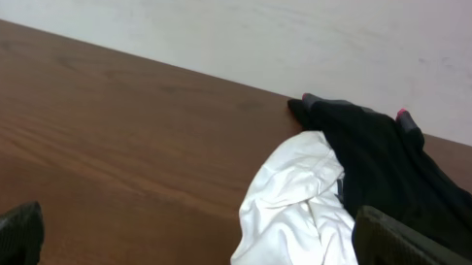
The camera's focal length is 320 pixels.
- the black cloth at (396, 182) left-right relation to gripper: Right
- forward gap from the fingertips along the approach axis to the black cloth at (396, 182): 9.5 inches
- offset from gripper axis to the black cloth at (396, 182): Right by 9.4 inches, down by 6.4 inches
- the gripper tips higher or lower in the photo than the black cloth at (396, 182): Lower
